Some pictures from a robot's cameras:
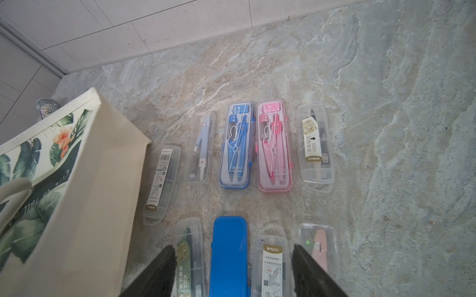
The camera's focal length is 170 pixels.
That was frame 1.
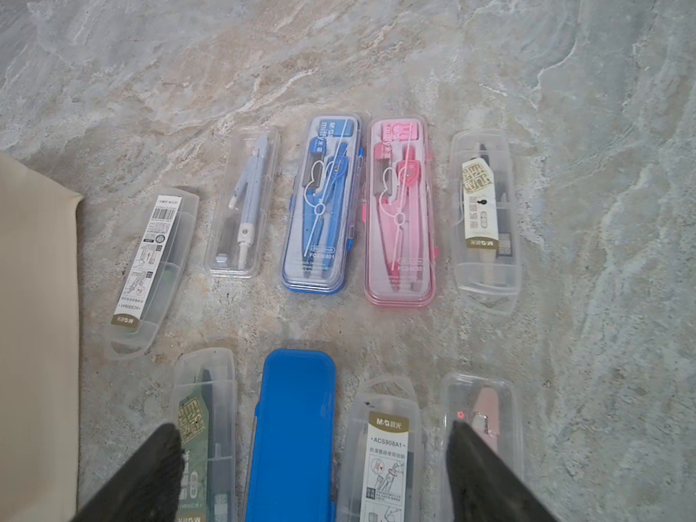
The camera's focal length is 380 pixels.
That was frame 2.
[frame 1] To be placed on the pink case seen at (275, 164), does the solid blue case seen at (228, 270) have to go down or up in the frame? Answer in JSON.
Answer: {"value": "up"}
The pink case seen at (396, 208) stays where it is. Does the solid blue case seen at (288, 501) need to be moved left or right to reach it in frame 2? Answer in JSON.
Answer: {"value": "right"}
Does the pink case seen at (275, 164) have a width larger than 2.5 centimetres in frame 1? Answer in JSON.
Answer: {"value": true}
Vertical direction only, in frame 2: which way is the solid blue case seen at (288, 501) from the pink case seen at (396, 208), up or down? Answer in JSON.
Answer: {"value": "down"}
